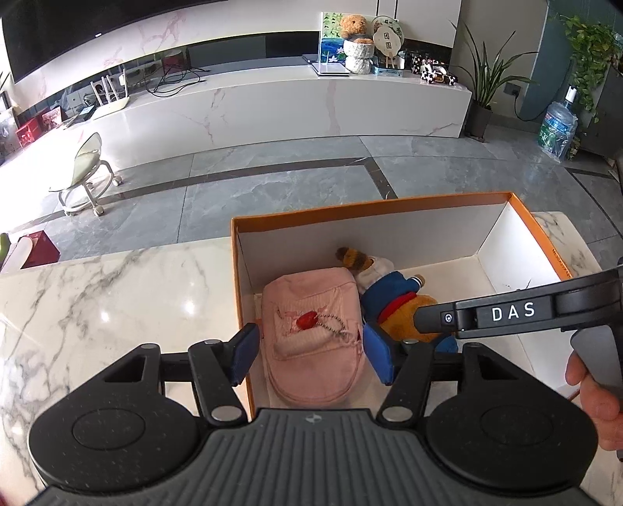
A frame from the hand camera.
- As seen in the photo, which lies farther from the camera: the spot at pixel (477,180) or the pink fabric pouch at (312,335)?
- The spot at pixel (477,180)
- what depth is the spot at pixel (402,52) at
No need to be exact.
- 119 cm
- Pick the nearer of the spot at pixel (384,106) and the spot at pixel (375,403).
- The spot at pixel (375,403)
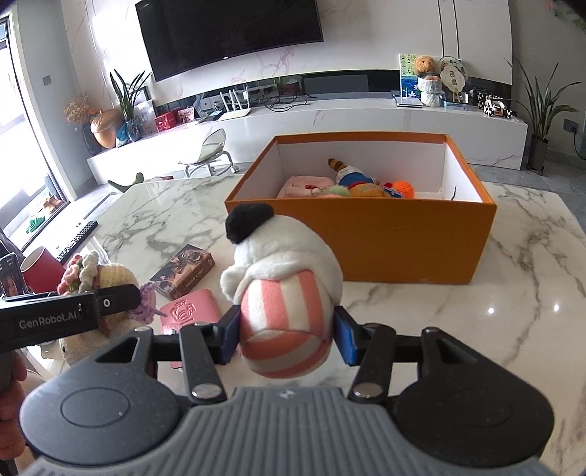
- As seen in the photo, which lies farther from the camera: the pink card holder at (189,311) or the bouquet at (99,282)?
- The pink card holder
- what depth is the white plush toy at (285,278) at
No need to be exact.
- 12 cm
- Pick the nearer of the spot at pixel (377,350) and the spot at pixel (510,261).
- The spot at pixel (377,350)
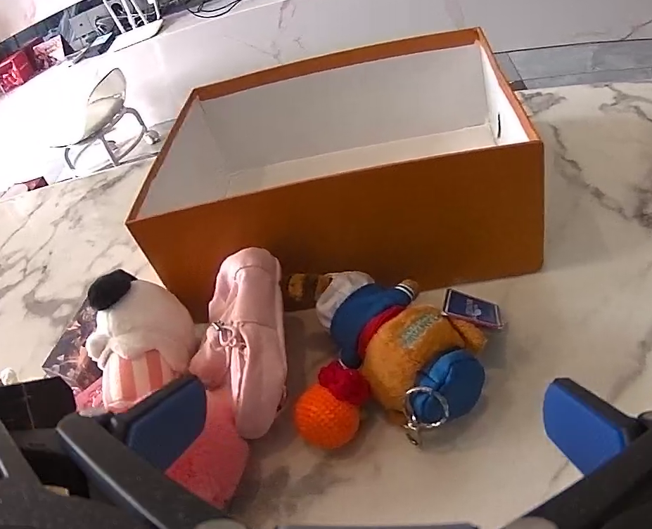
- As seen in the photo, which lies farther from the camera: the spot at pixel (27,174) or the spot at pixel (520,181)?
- The spot at pixel (27,174)
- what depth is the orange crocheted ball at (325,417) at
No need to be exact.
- 31 cm
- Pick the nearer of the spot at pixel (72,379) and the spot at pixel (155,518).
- The spot at pixel (155,518)
